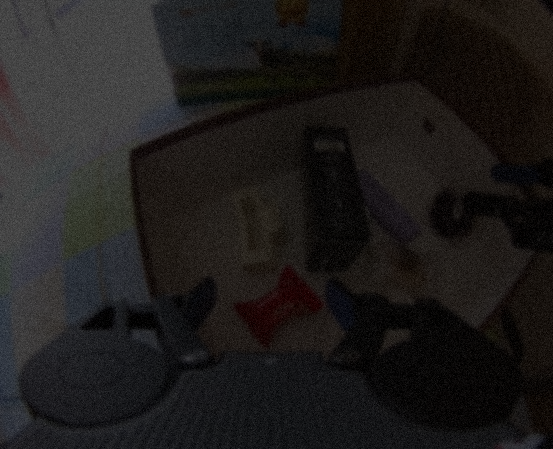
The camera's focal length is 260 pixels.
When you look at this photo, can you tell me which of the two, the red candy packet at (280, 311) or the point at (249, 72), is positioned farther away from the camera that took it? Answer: the point at (249, 72)
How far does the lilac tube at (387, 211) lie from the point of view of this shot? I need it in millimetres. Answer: 268 mm
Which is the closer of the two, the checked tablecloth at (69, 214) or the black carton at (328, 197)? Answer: the black carton
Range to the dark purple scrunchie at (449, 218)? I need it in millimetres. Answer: 255 mm
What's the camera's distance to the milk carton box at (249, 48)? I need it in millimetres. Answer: 323 mm
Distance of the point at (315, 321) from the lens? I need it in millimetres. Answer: 230 mm
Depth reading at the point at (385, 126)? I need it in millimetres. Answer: 319 mm
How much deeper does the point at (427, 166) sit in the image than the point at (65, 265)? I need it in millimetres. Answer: 57 mm
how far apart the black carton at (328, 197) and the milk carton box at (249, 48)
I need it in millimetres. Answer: 275 mm
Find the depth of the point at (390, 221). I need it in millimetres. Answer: 264 mm
